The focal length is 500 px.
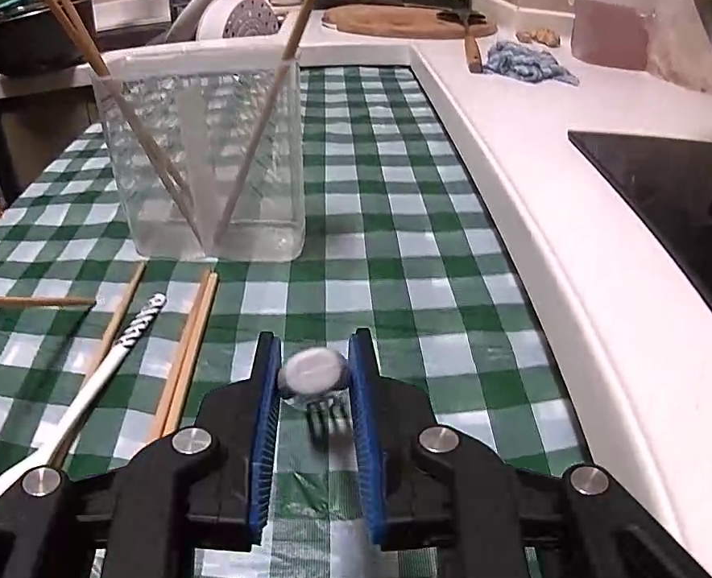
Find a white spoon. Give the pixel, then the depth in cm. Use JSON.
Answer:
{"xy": [92, 392], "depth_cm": 26.0}

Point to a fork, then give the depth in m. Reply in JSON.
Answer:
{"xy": [311, 373], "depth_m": 0.117}

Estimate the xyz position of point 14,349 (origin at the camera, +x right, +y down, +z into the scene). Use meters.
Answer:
(-0.238, 0.051, 0.288)

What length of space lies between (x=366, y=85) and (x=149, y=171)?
18.60 inches

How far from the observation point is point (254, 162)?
0.332 m

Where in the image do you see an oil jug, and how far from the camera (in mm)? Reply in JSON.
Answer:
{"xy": [612, 4], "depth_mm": 619}

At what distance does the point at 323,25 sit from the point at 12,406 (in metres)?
0.869

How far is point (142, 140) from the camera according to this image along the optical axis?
31.9cm

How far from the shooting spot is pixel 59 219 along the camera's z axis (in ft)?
1.375

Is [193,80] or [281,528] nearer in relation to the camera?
[281,528]

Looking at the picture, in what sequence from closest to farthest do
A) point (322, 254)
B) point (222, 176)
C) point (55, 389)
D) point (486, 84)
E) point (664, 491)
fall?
point (664, 491) → point (55, 389) → point (222, 176) → point (322, 254) → point (486, 84)

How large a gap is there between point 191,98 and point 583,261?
27.4 cm

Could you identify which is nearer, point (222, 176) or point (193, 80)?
point (193, 80)

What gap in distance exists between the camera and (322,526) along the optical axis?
0.713 ft

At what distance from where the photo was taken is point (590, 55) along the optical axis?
2.281ft

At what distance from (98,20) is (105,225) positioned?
111.8cm

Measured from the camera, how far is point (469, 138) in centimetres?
44.3

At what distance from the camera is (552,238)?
303mm

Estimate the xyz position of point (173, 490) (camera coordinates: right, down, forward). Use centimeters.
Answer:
(-2.8, 3.2, 6.9)

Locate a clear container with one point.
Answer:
(210, 175)

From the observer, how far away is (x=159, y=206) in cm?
35.3
